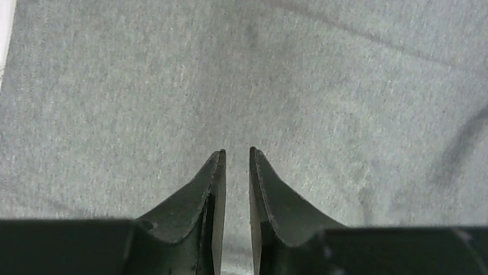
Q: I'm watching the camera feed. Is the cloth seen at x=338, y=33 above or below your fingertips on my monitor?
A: above
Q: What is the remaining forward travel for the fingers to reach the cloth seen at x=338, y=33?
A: approx. 16.3 cm
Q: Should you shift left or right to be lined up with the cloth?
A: right
